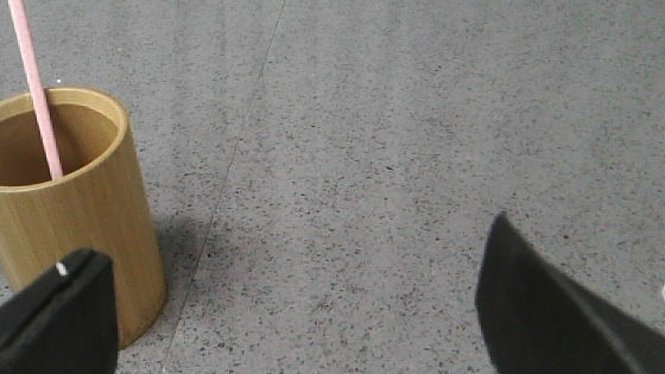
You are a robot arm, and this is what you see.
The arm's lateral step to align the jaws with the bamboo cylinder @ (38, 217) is 11.2 cm to the left.
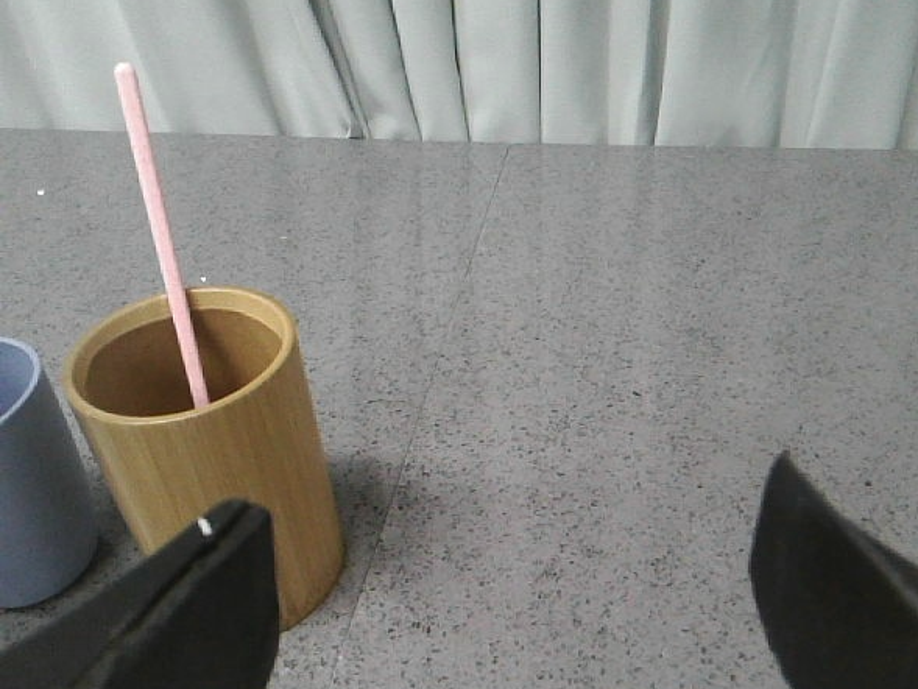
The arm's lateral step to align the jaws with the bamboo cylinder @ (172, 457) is 11.3 cm to the left.
